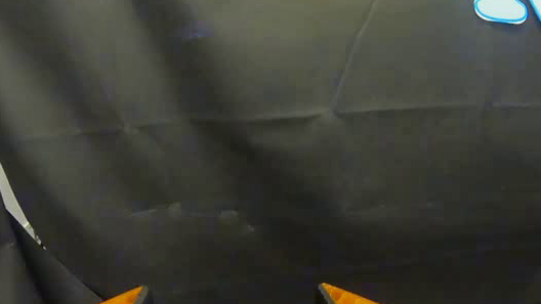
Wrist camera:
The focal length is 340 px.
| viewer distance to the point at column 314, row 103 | 515 mm |
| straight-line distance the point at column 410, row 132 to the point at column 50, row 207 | 661 mm |
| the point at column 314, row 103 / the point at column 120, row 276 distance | 558 mm |
